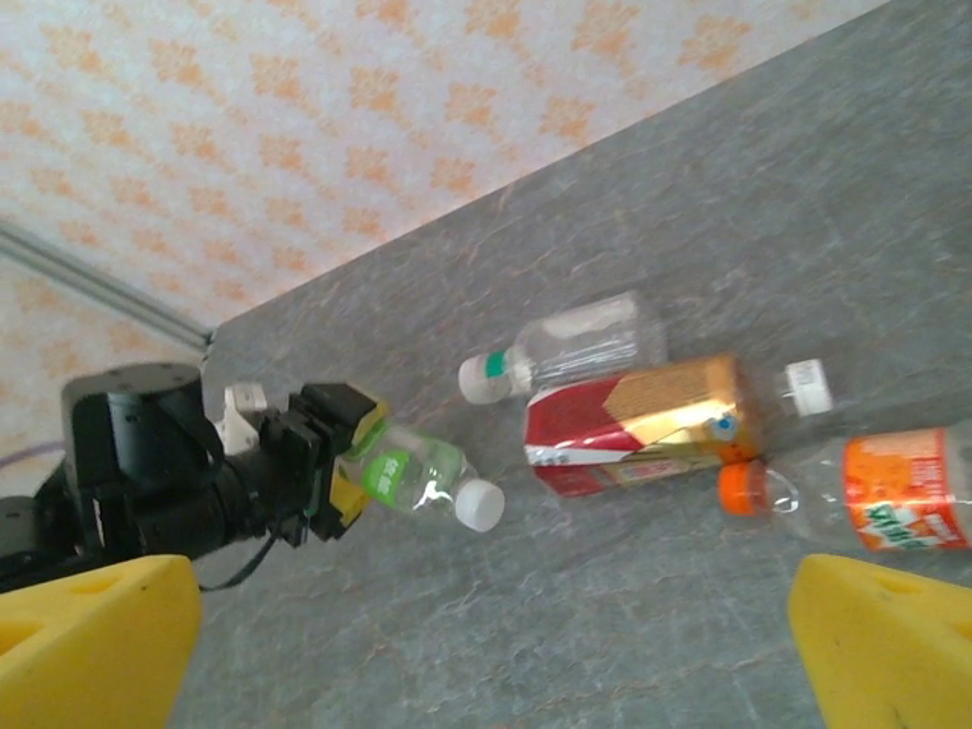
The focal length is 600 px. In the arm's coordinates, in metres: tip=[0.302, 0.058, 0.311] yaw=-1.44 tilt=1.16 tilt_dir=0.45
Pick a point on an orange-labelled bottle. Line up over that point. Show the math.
Orange-labelled bottle: at (881, 492)
Going straight down, the gripper lands at: (841, 704)
Gap right in the picture ≈ 0.052 m
Gap up in the picture ≈ 0.080 m
Picture right, in the arm's axes = (cos(yaw), sin(yaw)) = (cos(-1.44), sin(-1.44)) = (0.130, -0.991)
Picture up, in the arm's axes = (-sin(yaw), cos(yaw)) = (0.991, 0.130)
Move = gap right × picture right + gap up × picture up = 0.052 × (0.130, -0.991) + 0.080 × (0.991, 0.130) = (0.086, -0.041) m
Target = tip + move = (0.302, 0.058) + (0.086, -0.041) = (0.388, 0.017) m
Length of the move = √(0.086² + (-0.041)²) = 0.095 m
Lined up before moving (within 0.02 m)? 0.095 ≥ 0.02, so no
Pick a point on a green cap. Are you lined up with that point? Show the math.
Green cap: at (495, 365)
Going straight down, the gripper lands at: (841, 704)
Gap right in the picture ≈ -0.167 m
Gap up in the picture ≈ 0.238 m
Picture right, in the arm's axes = (cos(yaw), sin(yaw)) = (cos(-1.44), sin(-1.44)) = (0.130, -0.991)
Picture up, in the arm's axes = (-sin(yaw), cos(yaw)) = (0.991, 0.130)
Move = gap right × picture right + gap up × picture up = -0.167 × (0.130, -0.991) + 0.238 × (0.991, 0.130) = (0.214, 0.196) m
Target = tip + move = (0.302, 0.058) + (0.214, 0.196) = (0.516, 0.254) m
Length of the move = √(0.214² + 0.196²) = 0.290 m
Lined up (within 0.02 m)? 0.290 ≥ 0.02, so no
